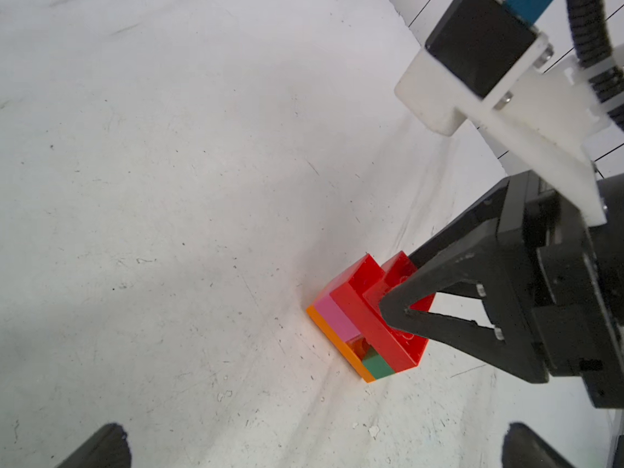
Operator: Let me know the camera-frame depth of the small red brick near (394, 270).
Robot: It's about 21.5 cm away.
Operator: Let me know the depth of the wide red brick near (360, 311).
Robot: It's about 22.1 cm away.
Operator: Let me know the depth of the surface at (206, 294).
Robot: It's about 22.1 cm away.
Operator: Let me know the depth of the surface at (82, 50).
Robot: It's about 24.7 cm away.
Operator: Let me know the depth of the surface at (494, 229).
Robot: It's about 15.0 cm away.
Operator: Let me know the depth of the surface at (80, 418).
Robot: It's about 16.4 cm away.
